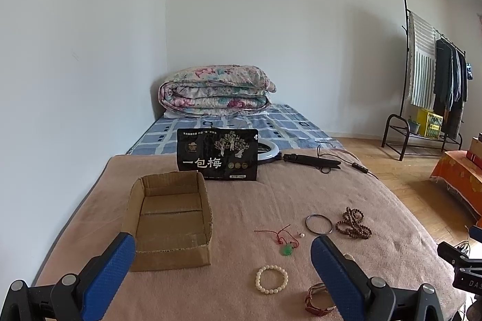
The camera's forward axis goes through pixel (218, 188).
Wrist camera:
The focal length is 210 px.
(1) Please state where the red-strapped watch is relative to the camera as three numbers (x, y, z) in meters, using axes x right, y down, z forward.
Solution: (0.165, 0.213, 0.286)
